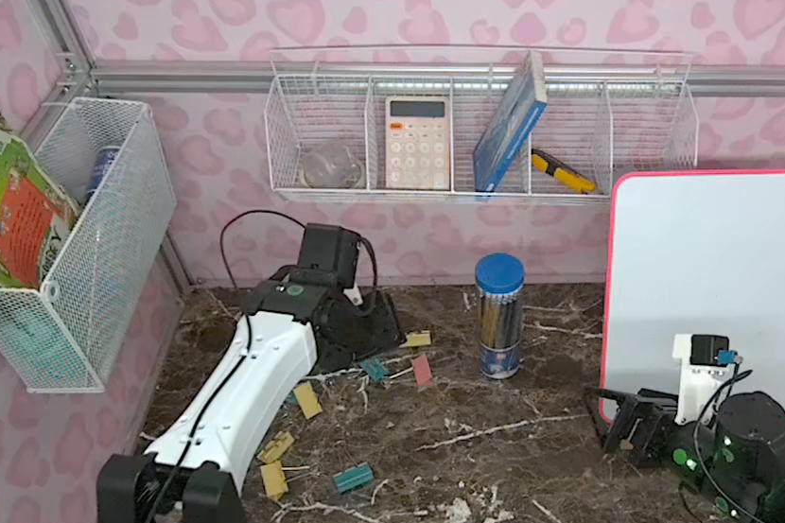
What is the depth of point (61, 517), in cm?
93.9
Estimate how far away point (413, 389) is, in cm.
108.9
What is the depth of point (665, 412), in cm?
68.4
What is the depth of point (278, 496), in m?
0.969
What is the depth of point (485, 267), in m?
0.966
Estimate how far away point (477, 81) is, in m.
0.953
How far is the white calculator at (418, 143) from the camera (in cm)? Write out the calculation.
Real size ≈ 13.1 cm
Opposite edges: (418, 94), (418, 192)
Size in the image = 192 - 94 = 98 px
Focal length ≈ 710 px
Distance = focal length × real size / size in the image = 710 × 13.1 / 98 = 94.9 cm
